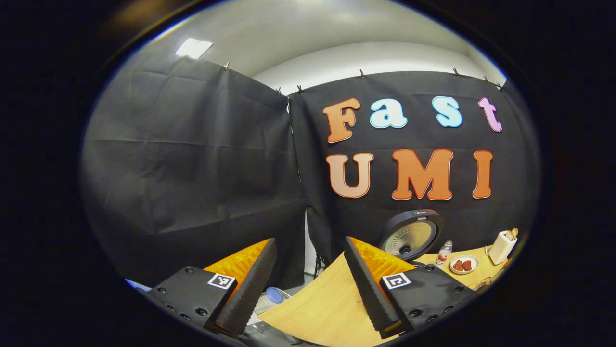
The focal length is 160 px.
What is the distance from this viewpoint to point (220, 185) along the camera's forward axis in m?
0.62

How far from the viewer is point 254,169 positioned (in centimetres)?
82.1

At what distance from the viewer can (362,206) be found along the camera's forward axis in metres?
0.92

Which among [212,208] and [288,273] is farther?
[288,273]

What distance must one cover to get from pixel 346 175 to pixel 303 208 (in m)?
0.45

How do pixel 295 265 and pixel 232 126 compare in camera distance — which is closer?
pixel 232 126

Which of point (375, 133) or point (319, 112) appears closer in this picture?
point (375, 133)

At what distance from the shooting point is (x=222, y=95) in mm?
645

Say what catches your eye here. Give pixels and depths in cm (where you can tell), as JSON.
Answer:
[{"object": "rice cooker", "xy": [411, 234], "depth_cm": 37.7}, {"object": "small clear bottle", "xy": [443, 253]}, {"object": "pale wooden table", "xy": [327, 309]}, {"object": "white toaster", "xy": [501, 246]}]

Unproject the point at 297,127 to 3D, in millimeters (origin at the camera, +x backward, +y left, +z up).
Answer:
(-1159, 86, 421)

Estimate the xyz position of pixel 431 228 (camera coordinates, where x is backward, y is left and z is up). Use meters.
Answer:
(-0.349, -0.396, -0.196)

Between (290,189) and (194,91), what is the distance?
0.92m

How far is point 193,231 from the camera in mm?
464

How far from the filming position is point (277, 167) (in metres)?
0.98

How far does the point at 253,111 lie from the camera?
851mm

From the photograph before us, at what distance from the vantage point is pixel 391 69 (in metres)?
0.72

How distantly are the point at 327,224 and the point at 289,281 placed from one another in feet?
2.04

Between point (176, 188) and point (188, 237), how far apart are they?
231mm
